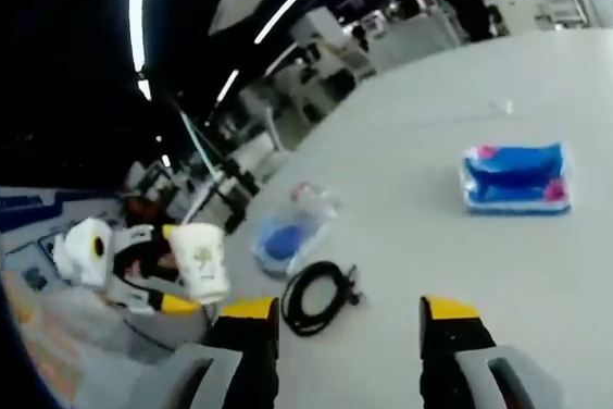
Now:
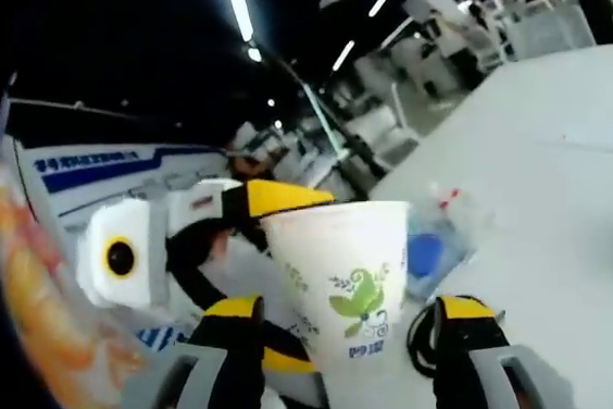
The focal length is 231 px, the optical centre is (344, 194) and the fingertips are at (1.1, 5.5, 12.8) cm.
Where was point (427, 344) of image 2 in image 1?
[301, 311]
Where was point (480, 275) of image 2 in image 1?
[333, 245]
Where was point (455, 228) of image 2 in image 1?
[309, 215]
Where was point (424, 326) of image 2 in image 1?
[295, 297]
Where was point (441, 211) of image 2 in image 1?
[295, 205]
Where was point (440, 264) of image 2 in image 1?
[299, 245]
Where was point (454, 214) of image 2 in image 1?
[305, 202]
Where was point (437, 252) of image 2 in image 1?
[297, 237]
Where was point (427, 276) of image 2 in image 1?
[288, 257]
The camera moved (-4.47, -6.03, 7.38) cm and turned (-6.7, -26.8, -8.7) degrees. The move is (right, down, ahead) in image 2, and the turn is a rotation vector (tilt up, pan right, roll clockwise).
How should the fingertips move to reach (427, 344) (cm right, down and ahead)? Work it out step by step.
In image 1: (301, 311)
Lens distortion: too large to triangulate
Depth by eye ≈ 22.2 cm
Right of the camera ≈ 10.0 cm
Down from the camera ≈ 18.0 cm
Offset = (right, down, depth) - fingertips = (10.0, 18.0, 22.2) - (1.1, 5.5, 12.8) = (8.9, 12.5, 9.4) cm
Would the fingertips close on that exact spot? no
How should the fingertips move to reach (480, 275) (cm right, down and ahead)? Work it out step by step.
In image 1: (333, 245)
Lens distortion: too large to triangulate
Depth by eye ≈ 25.3 cm
Right of the camera ≈ 18.1 cm
Down from the camera ≈ 10.7 cm
Offset = (right, down, depth) - fingertips = (18.1, 10.7, 25.3) - (1.1, 5.5, 12.8) = (17.0, 5.2, 12.5) cm
Would the fingertips close on that exact spot? no
